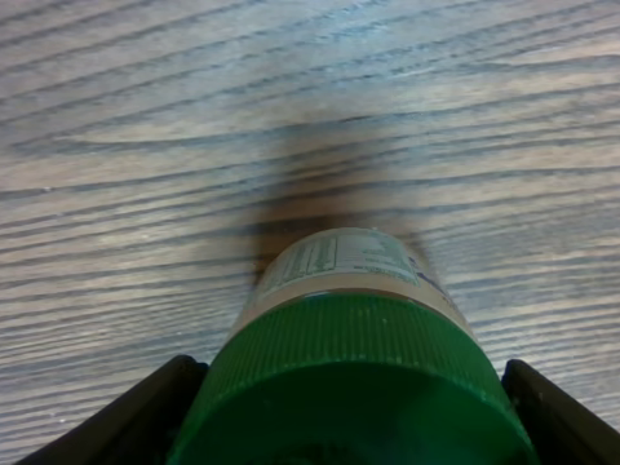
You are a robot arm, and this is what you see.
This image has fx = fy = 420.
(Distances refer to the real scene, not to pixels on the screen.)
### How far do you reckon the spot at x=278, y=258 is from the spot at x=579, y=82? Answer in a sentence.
The 3D distance between the spot at x=278, y=258 and the spot at x=579, y=82 comes to 4.5 in.

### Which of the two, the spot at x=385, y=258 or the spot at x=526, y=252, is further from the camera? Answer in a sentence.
In this photo, of the spot at x=385, y=258 and the spot at x=526, y=252, the more distant one is the spot at x=526, y=252.

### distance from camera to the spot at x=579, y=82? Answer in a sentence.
The range from the camera to the spot at x=579, y=82 is 5.2 in.

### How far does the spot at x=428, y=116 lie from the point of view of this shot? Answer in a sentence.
In this image, the depth of the spot at x=428, y=116 is roughly 5.3 in.

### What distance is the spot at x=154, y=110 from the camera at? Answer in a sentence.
The distance between the lens and the spot at x=154, y=110 is 5.4 in.

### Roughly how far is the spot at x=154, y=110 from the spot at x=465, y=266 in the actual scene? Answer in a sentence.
As the crow flies, the spot at x=154, y=110 to the spot at x=465, y=266 is 4.6 in.

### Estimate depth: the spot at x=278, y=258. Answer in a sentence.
The range from the camera to the spot at x=278, y=258 is 5.4 in.

